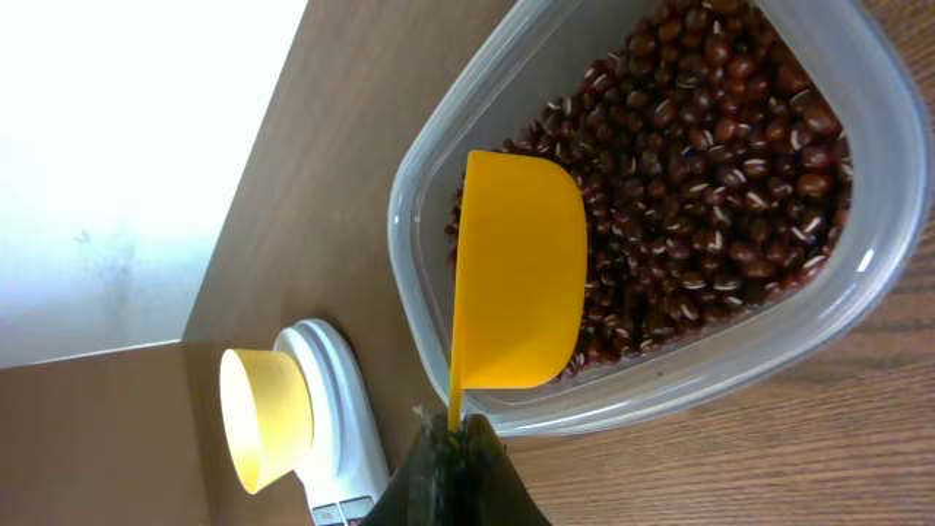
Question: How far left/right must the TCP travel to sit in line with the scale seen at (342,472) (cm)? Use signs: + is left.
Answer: 9.9

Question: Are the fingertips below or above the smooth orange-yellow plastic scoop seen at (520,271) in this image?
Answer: below

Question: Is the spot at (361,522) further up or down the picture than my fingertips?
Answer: down

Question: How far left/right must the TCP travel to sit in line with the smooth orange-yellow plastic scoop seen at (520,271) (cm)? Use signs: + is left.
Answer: -1.2

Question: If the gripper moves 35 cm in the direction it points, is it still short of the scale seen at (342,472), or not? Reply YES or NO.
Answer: NO

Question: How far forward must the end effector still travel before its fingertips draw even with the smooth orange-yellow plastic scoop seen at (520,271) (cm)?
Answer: 1.9

